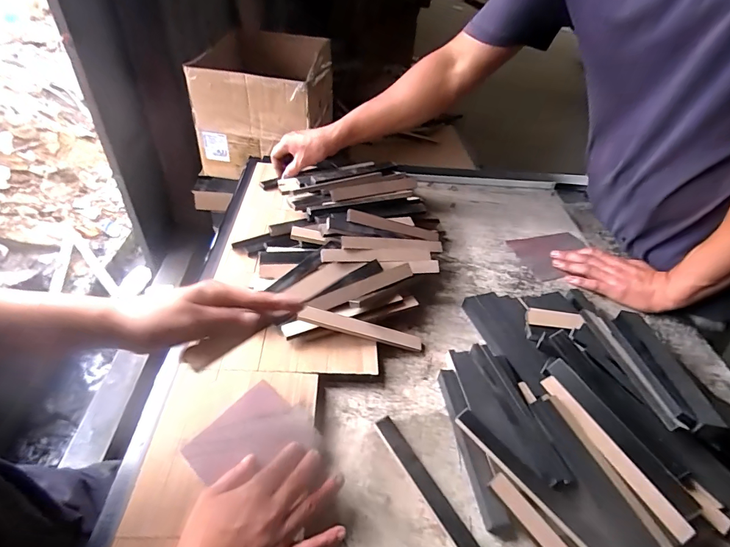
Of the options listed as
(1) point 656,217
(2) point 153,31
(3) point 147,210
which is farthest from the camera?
(3) point 147,210

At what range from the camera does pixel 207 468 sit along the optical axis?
392 millimetres

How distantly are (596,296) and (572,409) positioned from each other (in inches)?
12.00

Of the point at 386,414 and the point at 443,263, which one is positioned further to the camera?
the point at 443,263

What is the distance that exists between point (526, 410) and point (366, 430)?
18.5cm

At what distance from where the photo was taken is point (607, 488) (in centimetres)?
38.7

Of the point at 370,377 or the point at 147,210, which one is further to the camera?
the point at 147,210

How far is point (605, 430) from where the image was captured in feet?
1.360

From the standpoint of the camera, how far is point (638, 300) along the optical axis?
0.639 meters

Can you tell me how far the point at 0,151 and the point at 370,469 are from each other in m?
2.612

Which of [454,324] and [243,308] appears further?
[454,324]

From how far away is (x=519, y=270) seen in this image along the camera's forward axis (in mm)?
697

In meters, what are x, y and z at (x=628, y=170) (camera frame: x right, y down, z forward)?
(0.440, -0.172, 0.653)

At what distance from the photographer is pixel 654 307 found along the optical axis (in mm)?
631

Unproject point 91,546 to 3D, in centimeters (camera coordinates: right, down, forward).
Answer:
(-25.2, 25.2, 36.1)

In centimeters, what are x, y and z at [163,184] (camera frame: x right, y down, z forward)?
(-81.2, -35.7, 157.4)

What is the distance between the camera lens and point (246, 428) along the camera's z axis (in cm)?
42.9

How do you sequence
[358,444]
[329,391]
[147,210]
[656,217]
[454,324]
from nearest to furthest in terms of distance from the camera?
[358,444], [329,391], [454,324], [656,217], [147,210]

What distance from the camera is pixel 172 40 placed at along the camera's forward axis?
4.490ft

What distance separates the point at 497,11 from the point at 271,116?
0.693 meters

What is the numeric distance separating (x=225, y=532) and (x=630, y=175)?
752 mm

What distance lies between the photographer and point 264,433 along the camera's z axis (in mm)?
426

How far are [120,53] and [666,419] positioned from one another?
1747 millimetres
